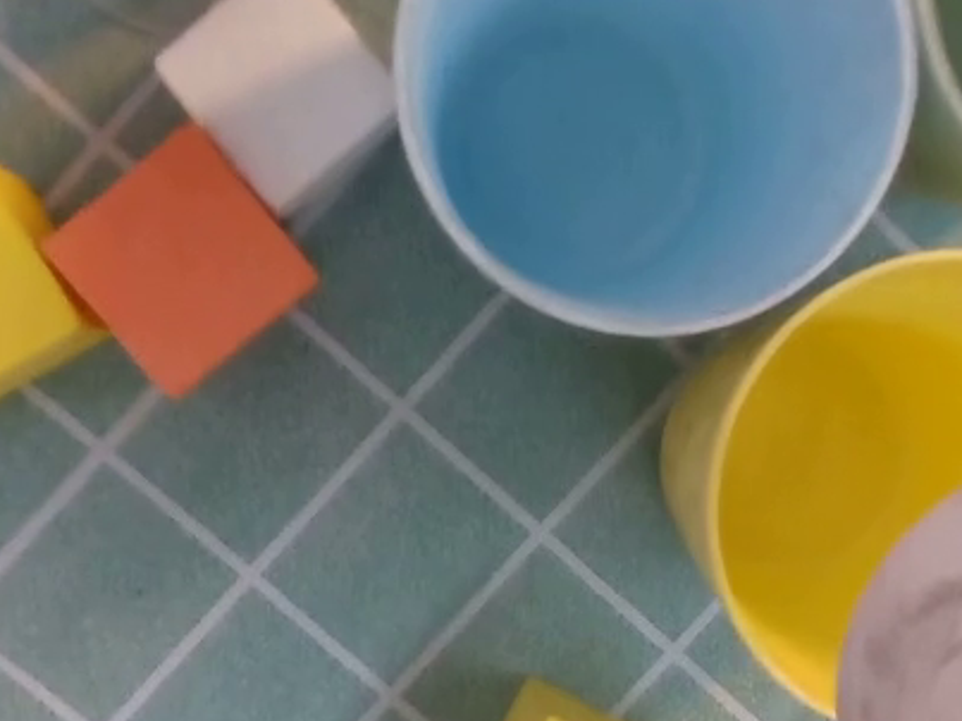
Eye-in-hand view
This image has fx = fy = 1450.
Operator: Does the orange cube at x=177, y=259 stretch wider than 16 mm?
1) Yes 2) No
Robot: 1)
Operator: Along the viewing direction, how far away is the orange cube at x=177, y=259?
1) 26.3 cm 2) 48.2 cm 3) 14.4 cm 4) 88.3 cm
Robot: 1)
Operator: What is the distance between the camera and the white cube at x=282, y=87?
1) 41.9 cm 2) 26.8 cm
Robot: 2)
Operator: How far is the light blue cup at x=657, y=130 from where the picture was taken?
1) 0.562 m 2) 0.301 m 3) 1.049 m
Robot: 2)
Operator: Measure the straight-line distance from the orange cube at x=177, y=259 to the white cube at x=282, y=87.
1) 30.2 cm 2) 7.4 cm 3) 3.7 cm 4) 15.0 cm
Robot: 3)
